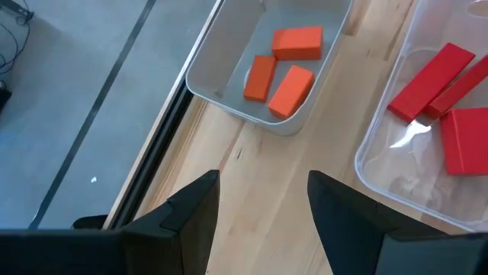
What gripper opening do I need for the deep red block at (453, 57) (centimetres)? 2.8 centimetres
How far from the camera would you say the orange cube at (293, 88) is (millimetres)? 292 millimetres
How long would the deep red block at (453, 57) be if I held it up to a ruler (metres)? 0.091 metres
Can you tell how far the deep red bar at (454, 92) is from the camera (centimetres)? 24.5 centimetres
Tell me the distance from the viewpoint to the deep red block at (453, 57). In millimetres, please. 256 millimetres
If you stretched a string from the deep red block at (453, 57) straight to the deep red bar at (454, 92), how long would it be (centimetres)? 4.1 centimetres
